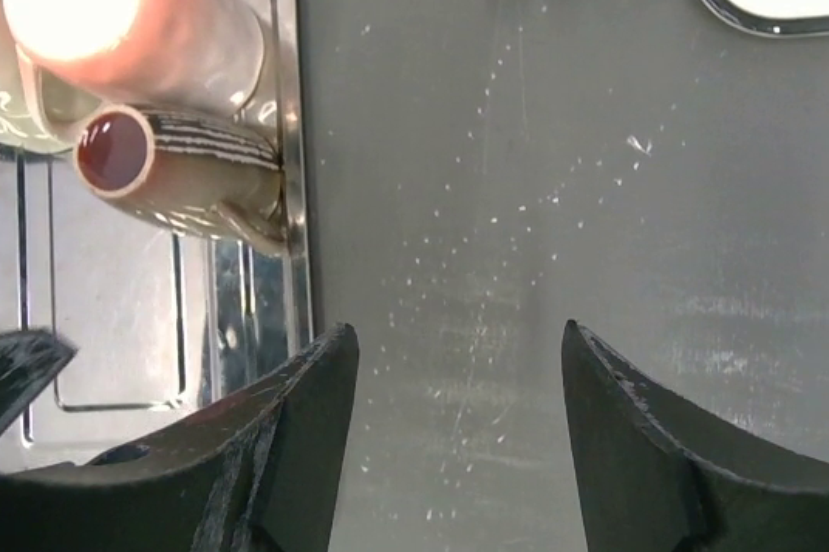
Scanning the photo from its left edge to its right, does the centre come before or after the mug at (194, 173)? -> after
To tow the tray at (177, 320) closer to the centre of the photo, which side of it should the rope be tied to, left or right? -> right
